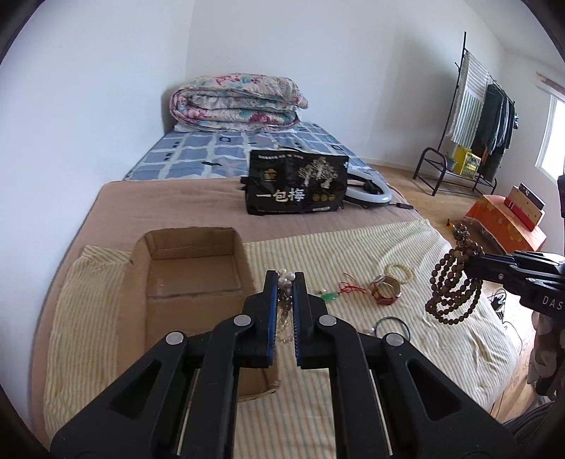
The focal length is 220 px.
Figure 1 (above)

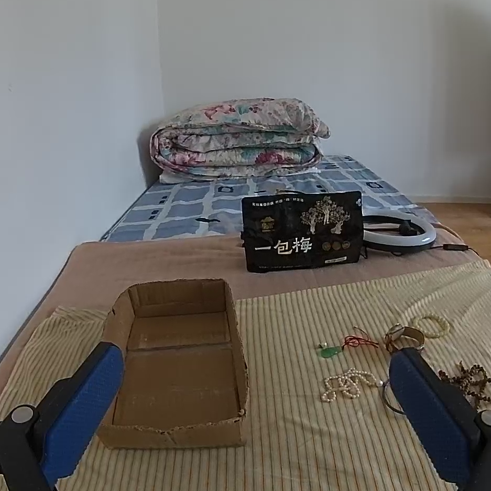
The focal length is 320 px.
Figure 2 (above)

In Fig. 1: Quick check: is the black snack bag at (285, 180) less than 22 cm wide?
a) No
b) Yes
b
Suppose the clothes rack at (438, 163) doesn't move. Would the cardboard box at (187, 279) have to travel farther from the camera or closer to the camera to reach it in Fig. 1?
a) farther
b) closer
a
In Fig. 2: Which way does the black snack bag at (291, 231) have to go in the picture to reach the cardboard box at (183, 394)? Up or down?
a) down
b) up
a
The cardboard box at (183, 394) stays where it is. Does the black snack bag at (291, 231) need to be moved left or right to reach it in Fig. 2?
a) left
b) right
a
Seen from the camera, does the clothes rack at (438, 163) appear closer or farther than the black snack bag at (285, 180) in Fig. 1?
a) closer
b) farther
b
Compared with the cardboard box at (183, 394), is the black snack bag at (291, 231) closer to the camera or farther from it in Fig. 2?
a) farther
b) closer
a
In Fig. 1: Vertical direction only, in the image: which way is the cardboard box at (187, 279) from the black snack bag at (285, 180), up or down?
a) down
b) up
a
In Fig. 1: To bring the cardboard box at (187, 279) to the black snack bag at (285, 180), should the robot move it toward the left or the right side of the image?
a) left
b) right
b
